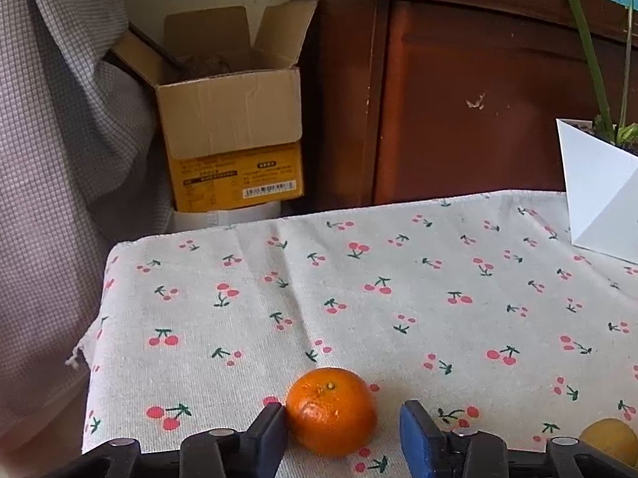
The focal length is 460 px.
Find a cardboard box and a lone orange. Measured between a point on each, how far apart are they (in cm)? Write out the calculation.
Cardboard box: pixel (229, 119), depth ~ 35.9 cm
Lone orange: pixel (331, 411), depth ~ 14.8 cm
Difference across the image ~ 21.5 cm
Depth difference = 35.9 - 14.8 = 21.1 cm
Distance = sqrt(difference across the image**2 + depth difference**2) = sqrt(21.5**2 + 21.1**2) = 30.1 cm
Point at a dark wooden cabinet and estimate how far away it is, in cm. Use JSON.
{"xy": [469, 100], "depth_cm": 27.9}
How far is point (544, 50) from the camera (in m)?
0.261
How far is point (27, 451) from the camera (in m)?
0.361
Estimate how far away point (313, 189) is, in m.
0.446
